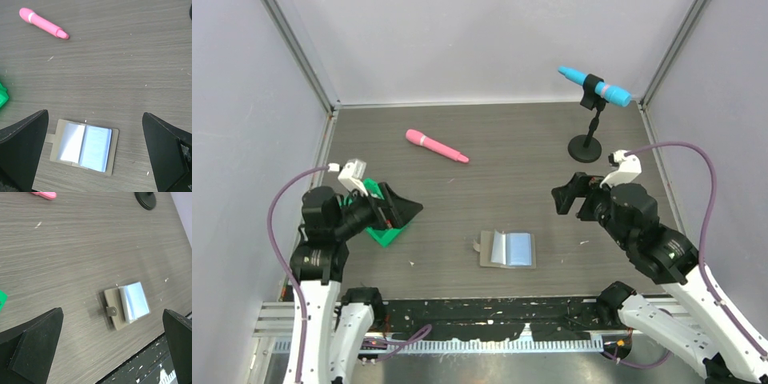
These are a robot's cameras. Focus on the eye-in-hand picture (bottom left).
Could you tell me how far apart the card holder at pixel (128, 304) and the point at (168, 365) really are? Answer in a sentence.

From the card holder at pixel (128, 304) to the point at (168, 365) it is 23.7 cm.

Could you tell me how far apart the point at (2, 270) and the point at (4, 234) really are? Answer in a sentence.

From the point at (2, 270) to the point at (4, 234) it is 7.6 cm.

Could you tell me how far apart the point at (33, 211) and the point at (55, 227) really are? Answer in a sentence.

From the point at (33, 211) to the point at (55, 227) it is 5.6 cm.

